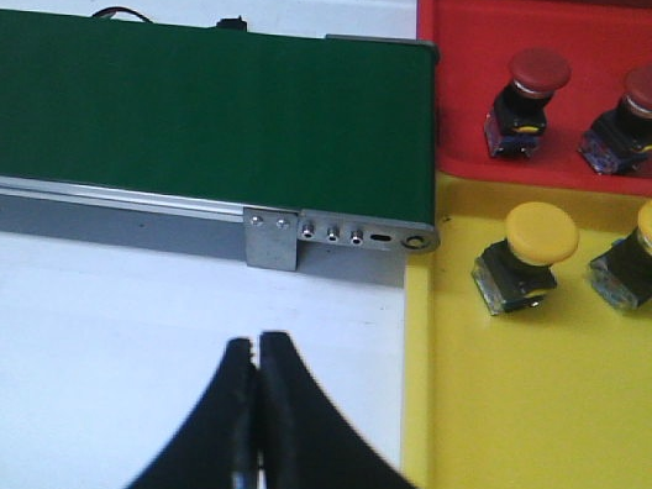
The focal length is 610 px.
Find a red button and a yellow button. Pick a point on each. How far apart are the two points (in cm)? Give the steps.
Red button: at (541, 69), depth ≈ 39.4 cm
Yellow button: at (541, 231), depth ≈ 32.9 cm
Offset in the image plane ≈ 10.7 cm
Depth offset = 39.4 - 32.9 = 6.5 cm
Distance = sqrt(offset in the image plane^2 + depth offset^2) = sqrt(10.7^2 + 6.5^2) = 12.5 cm
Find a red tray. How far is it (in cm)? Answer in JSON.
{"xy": [488, 5], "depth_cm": 54.6}
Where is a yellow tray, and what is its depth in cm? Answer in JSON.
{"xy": [526, 431], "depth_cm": 34.4}
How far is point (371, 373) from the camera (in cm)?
36.6
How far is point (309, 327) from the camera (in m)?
0.38
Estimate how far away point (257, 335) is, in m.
0.38
